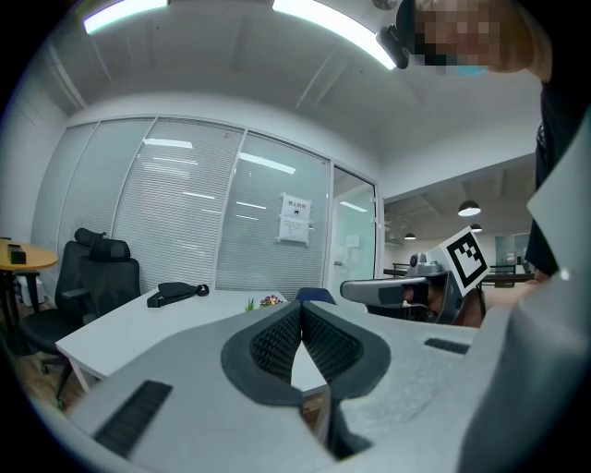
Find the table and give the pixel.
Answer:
[121, 319]

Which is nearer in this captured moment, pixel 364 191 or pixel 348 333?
pixel 348 333

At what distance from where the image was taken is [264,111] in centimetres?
134.5

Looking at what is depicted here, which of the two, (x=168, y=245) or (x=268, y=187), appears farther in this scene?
(x=268, y=187)

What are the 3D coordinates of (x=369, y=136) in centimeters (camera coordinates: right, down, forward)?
(133.9, -181.8, 207.5)

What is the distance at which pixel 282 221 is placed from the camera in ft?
4.36

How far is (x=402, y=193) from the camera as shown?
5.702 ft

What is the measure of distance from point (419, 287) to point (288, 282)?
1271mm

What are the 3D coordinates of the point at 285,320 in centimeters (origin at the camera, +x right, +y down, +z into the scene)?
(-0.7, 5.7, 8.5)

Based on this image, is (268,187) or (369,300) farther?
(268,187)

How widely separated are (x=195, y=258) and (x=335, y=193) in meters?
1.65

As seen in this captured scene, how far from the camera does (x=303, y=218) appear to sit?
142.2 cm

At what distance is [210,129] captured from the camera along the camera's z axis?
1102 millimetres

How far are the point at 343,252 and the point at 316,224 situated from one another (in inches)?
19.82

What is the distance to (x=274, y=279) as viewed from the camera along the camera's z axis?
4.130 feet

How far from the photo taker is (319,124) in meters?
1.65

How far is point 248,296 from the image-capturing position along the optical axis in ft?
3.38

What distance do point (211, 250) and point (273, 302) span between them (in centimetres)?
76.5
